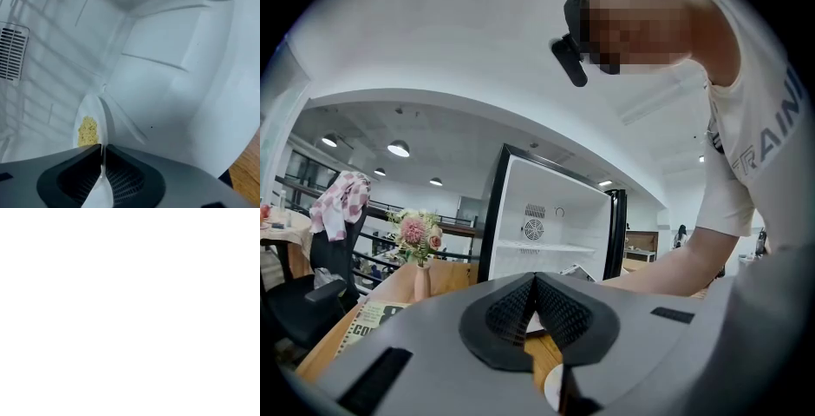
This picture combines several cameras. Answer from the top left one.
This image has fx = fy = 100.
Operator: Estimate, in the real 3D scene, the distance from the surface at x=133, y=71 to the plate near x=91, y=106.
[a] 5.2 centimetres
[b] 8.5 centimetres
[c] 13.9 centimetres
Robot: [b] 8.5 centimetres
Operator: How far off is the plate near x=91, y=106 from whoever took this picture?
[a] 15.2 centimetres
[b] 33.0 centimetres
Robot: [a] 15.2 centimetres
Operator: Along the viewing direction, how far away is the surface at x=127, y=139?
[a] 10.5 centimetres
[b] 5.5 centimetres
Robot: [a] 10.5 centimetres
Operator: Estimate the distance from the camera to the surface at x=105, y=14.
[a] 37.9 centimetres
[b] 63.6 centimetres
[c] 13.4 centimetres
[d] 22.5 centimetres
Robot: [c] 13.4 centimetres
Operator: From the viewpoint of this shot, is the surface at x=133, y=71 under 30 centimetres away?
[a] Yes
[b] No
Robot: [a] Yes
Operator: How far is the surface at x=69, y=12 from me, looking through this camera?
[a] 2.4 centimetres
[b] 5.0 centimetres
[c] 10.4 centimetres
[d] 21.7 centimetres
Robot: [c] 10.4 centimetres
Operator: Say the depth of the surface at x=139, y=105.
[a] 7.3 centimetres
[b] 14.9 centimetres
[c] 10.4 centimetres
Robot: [c] 10.4 centimetres
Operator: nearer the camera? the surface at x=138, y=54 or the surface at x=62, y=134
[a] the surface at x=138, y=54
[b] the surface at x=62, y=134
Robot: [a] the surface at x=138, y=54
